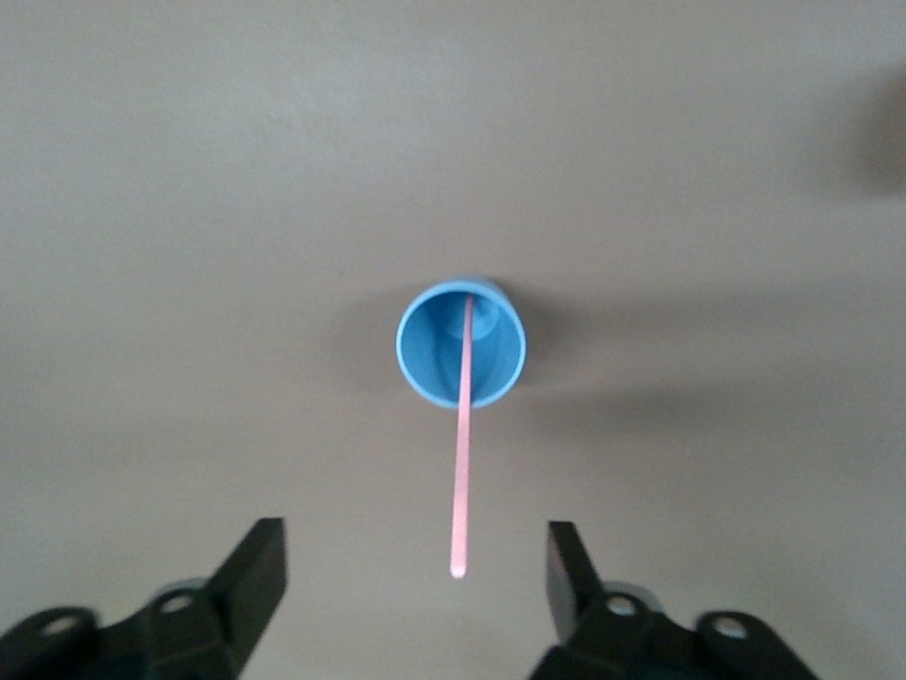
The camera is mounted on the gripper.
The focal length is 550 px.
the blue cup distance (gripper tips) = 26 centimetres.
